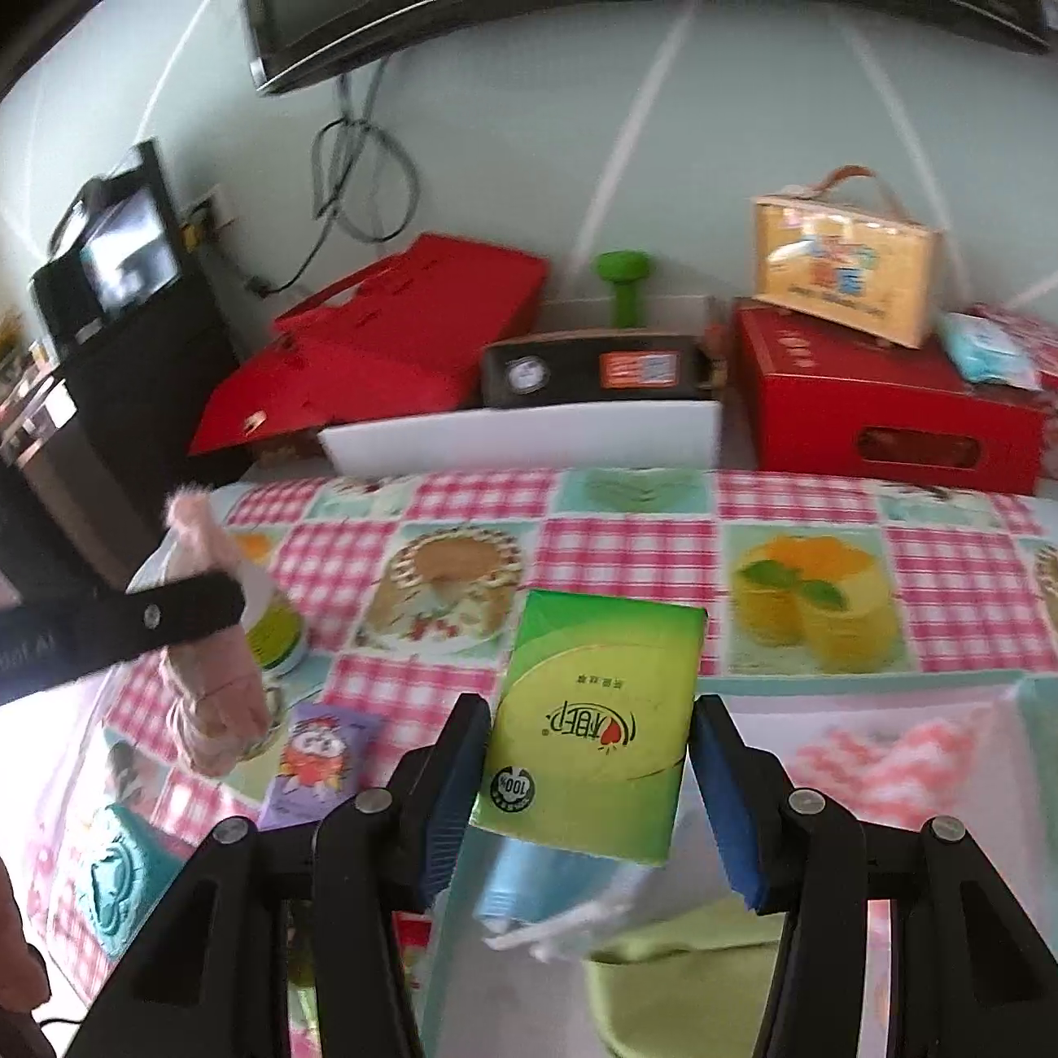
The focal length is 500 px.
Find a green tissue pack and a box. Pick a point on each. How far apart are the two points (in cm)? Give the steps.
Green tissue pack: pixel (595, 710), depth: about 11.0 cm
Box: pixel (861, 269), depth: about 38.3 cm
Gap across the image: about 44.3 cm
Depth gap = 38.3 - 11.0 = 27.3 cm
Distance = sqrt(gap across the image^2 + depth gap^2) = sqrt(44.3^2 + 27.3^2) = 52.0 cm
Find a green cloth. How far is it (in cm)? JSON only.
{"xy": [680, 985], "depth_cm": 14.2}
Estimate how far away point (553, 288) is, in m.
0.610
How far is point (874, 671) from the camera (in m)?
0.246
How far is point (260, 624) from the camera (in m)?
0.273
